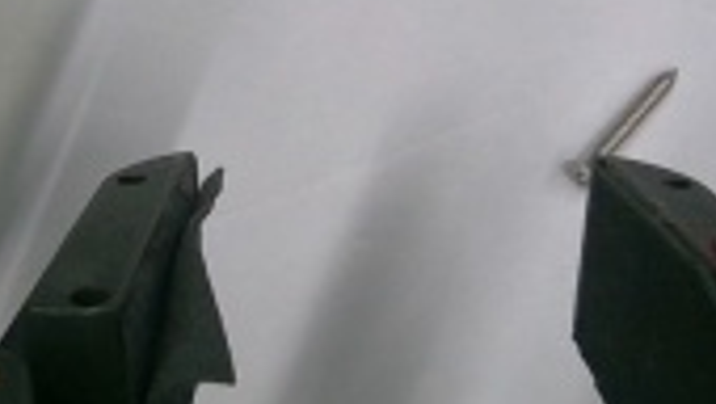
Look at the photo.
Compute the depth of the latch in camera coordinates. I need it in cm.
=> I can't tell, because I don't see any latch.
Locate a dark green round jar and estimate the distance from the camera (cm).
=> I can't find the dark green round jar in this picture.
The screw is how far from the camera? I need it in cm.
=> Around 14.8 cm.
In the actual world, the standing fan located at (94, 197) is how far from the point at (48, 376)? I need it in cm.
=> I can't find the standing fan in this picture.
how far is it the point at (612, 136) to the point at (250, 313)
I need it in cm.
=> 6.4 cm
